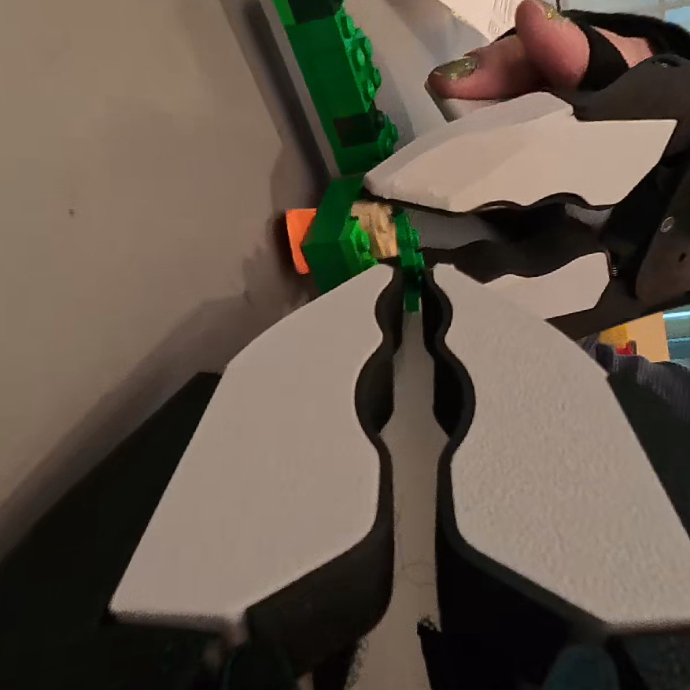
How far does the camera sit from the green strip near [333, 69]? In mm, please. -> about 146 mm
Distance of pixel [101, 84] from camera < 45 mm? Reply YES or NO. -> NO
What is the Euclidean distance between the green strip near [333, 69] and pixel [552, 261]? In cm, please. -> about 8.6 cm
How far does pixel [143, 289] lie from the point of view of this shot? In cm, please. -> about 10.9 cm
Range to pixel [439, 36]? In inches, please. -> about 14.0 in
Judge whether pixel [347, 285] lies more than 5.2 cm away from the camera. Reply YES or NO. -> YES
